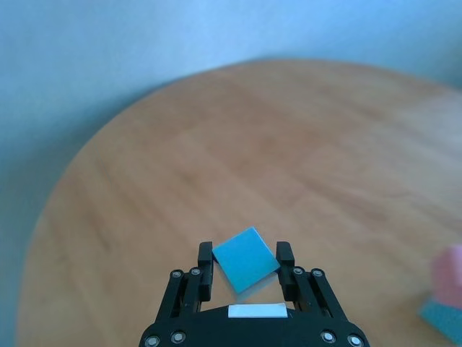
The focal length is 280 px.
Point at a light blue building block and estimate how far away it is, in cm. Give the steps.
Location: (244, 256)
Opposite edges: (231, 238), (259, 281)
Size in the image = √((259 − 231)² + (281 − 238)²) = 51 px
Actual size ≈ 3.0 cm
Depth = focal length × actual size / size in the image = 280 × 3.0 / 51 = 16.5 cm
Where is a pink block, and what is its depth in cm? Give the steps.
Location: (446, 271)
Opposite edges: (446, 249), (446, 304)
Size in the image = 304 − 249 = 55 px
Actual size ≈ 3.6 cm
Depth = focal length × actual size / size in the image = 280 × 3.6 / 55 = 18.3 cm
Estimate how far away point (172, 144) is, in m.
0.352
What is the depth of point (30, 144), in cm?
42.6
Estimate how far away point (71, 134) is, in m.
0.445
